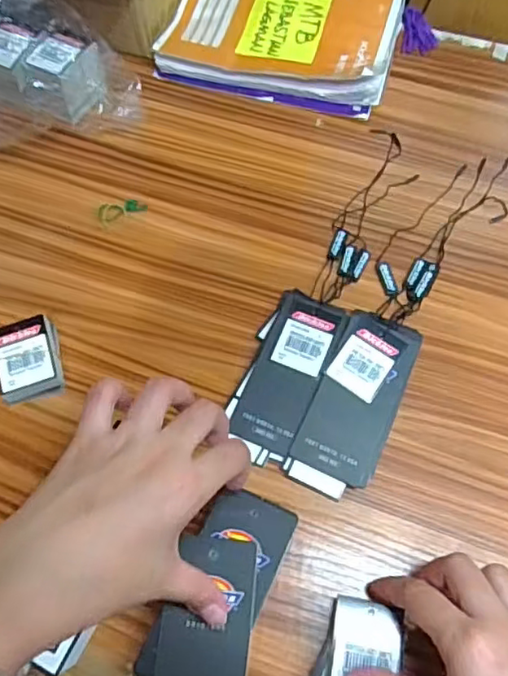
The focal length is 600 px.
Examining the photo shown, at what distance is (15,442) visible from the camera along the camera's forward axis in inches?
16.46

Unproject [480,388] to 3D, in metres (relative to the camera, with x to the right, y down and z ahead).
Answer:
(0.155, 0.035, 0.410)

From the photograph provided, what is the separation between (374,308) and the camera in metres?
0.438

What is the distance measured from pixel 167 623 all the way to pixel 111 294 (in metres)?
0.242

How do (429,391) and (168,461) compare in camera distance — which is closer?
(168,461)

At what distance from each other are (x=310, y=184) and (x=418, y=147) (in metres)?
0.099

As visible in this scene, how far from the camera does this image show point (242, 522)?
1.151ft

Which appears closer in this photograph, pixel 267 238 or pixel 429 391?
pixel 429 391

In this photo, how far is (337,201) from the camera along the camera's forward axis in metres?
0.484

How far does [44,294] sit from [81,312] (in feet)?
0.113

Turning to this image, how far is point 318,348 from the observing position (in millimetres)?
417

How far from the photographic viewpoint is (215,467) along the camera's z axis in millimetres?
301

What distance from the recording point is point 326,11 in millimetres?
553

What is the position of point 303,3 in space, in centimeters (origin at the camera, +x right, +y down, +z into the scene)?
(4.6, -31.2, 55.7)

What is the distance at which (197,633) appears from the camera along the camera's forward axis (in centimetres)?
32.4

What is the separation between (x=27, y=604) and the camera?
0.239m

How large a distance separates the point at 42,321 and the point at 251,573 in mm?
217

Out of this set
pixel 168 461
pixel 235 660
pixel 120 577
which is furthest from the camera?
pixel 235 660

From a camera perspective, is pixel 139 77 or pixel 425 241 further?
pixel 139 77

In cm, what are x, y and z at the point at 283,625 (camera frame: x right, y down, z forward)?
(1.7, 16.8, 35.3)

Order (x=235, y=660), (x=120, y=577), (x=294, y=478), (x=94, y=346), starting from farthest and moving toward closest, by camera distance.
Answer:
1. (x=94, y=346)
2. (x=294, y=478)
3. (x=235, y=660)
4. (x=120, y=577)

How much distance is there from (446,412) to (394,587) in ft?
0.418

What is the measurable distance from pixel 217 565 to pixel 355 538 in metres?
0.090
